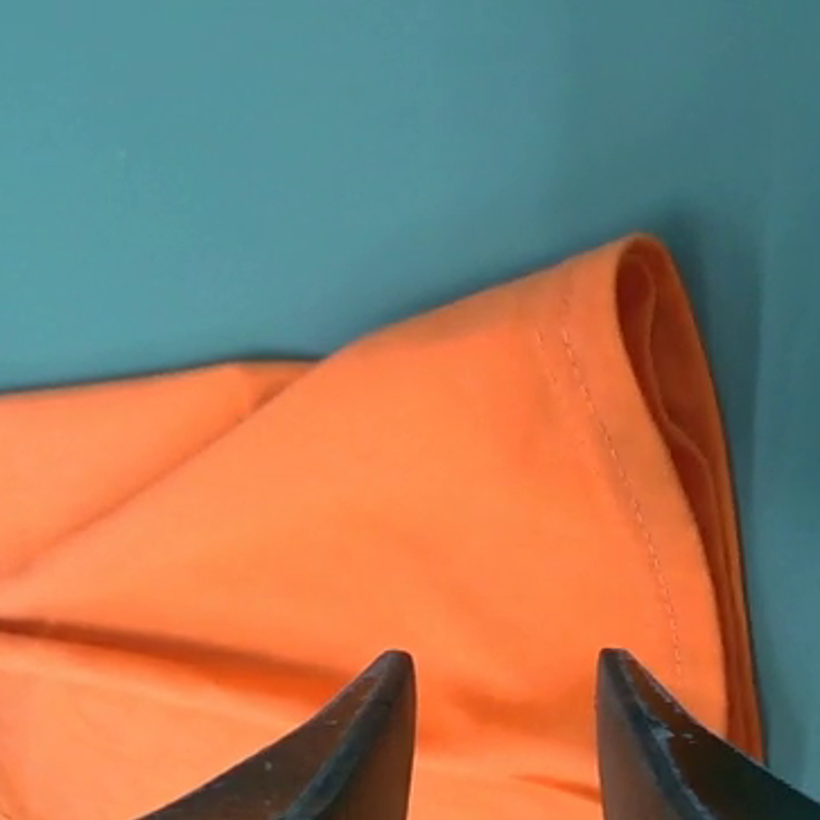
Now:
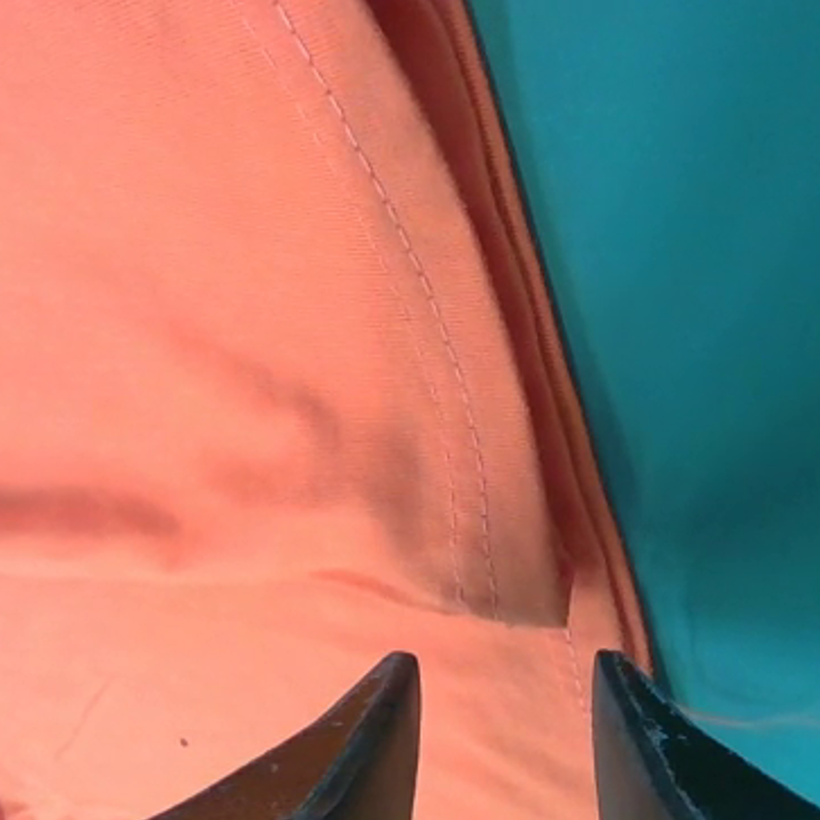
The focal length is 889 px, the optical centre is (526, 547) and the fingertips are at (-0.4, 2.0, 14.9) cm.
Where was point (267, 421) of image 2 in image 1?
[507, 662]
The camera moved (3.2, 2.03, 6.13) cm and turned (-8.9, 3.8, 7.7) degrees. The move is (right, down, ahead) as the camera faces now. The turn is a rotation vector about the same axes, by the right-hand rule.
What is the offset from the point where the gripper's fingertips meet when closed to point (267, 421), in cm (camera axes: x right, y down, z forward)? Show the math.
Match in image 1: (507, 662)
Lens distortion: small
Corrected for the turn = (507, 662) rotated by (8.9, -3.8, -7.7) degrees = (455, 529)
Parallax in x = 455 - 267 = 188 px
Pixels from centre = 455 - 526 = -71 px
Depth = (focal length * move right - pixels from centre * move ahead) / parallax = (889 * 3.2 - (-71) * 6.13) / 188 = (2844.8 - (-435.23)) / 188 = 3280.03 / 188 = 17.4 cm
Right of the camera = (x - centre x) * depth / focal length = (267 - 526) * 17.4 / 889 = -5.1 cm
Down from the camera = (y - centre y) * depth / focal length = (421 - 547) * 17.4 / 889 = -2.5 cm
Offset = (right, down, depth) - fingertips = (-5.1, -2.5, 17.4) - (-0.4, 2.0, 14.9) = (-4.7, -4.5, 2.5) cm
Between the fingers? no
